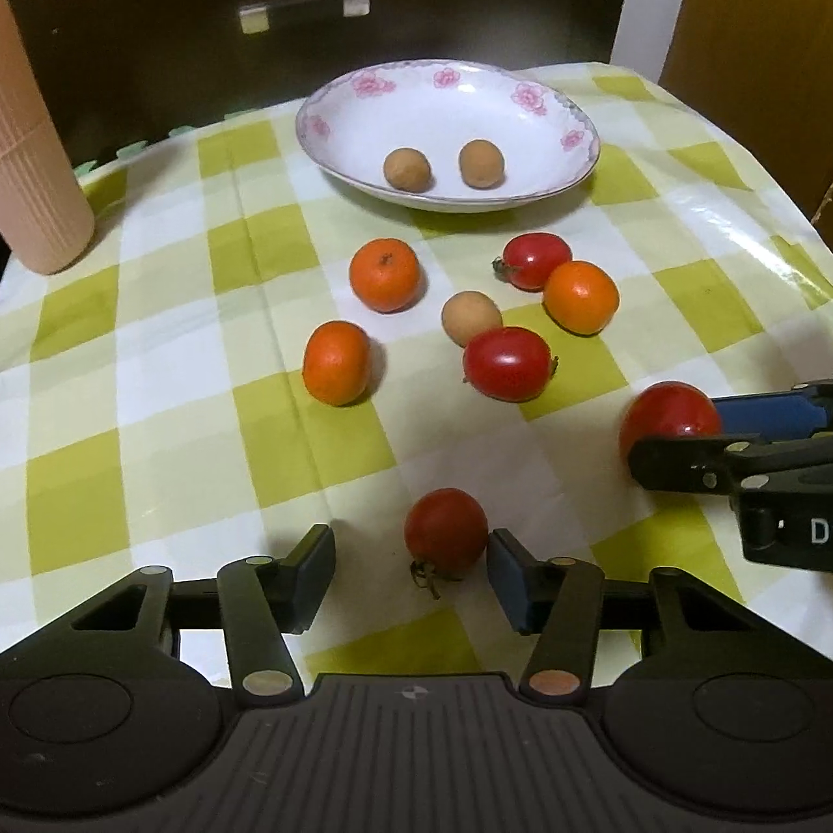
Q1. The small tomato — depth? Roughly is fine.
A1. about 0.16 m

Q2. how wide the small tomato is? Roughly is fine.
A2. about 0.03 m

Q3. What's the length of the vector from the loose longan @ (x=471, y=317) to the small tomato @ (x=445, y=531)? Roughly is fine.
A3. about 0.09 m

